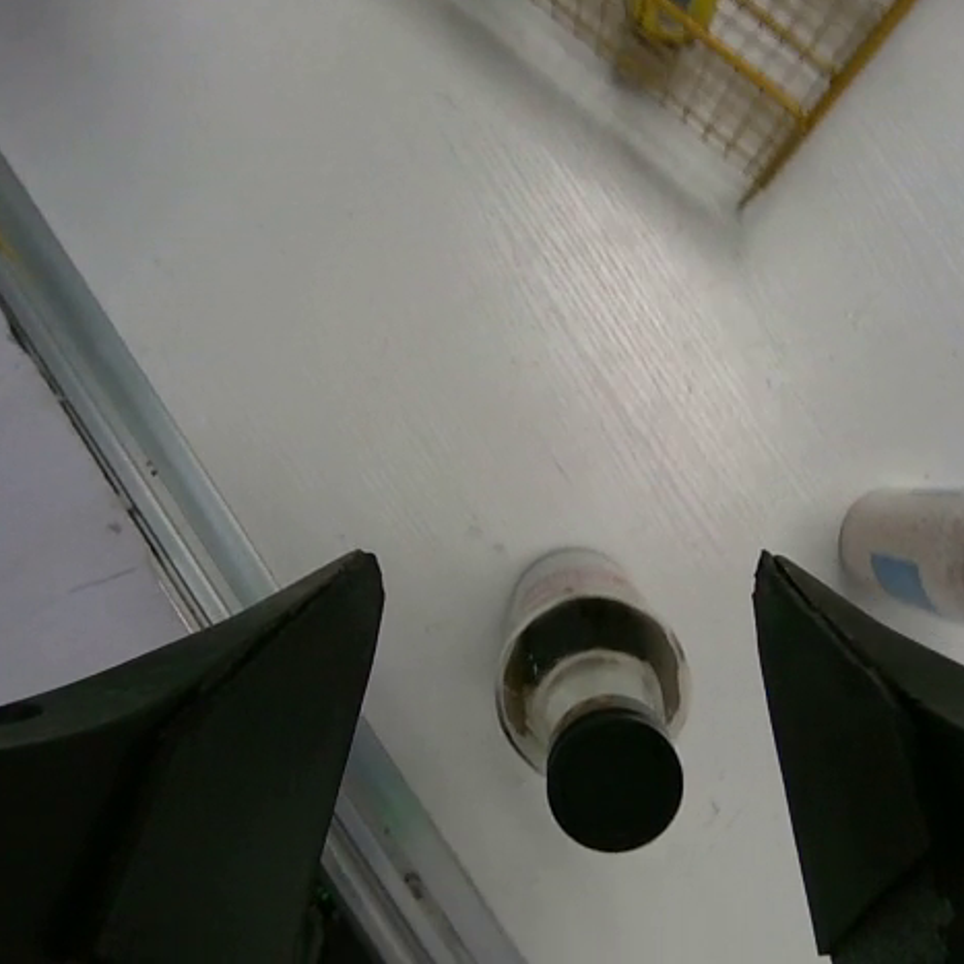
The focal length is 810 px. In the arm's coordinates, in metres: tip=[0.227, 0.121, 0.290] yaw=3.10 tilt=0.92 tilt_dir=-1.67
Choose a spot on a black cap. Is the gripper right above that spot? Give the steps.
Black cap: pixel (612, 766)
Where the gripper would land: (546, 527)
Offset right in the picture: about 0.012 m
Offset up in the picture: about -0.047 m
Picture right, in the arm's axes = (cos(yaw), sin(yaw)) = (cos(3.10), sin(3.10)) = (-0.999, 0.042)
Picture up, in the arm's axes = (-sin(yaw), cos(yaw)) = (-0.042, -0.999)
Move = offset right * picture right + offset up * picture up = 0.012 * (-0.999, 0.042) + (-0.047) * (-0.042, -0.999) = (-0.010, 0.047) m
Target = tip + move = (0.227, 0.121) + (-0.010, 0.047) = (0.217, 0.168) m
Distance to move = sqrt((-0.010)^2 + 0.047^2) = 0.048 m
Lined up (within 0.02 m)? 0.048 >= 0.02, so no
